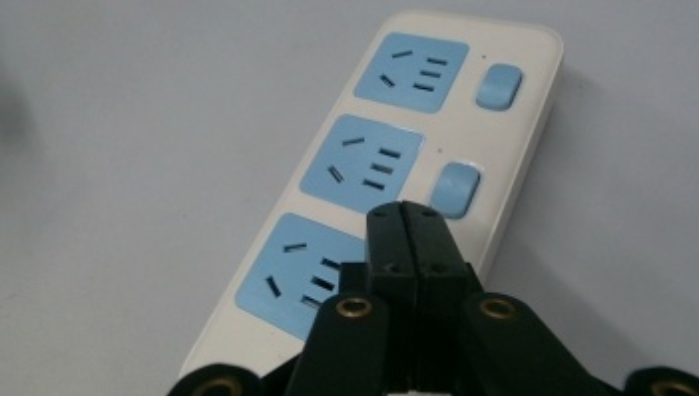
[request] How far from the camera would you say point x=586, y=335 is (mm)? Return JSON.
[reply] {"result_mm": 130}
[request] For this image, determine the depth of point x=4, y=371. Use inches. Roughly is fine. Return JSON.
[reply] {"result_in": 7}
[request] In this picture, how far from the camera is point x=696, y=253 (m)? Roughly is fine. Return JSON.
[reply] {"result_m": 0.13}
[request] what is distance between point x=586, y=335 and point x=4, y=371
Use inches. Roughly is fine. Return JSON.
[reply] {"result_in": 9}
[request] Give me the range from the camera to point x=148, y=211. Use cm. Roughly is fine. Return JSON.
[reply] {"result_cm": 20}
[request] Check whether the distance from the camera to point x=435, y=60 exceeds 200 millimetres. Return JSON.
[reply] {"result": false}
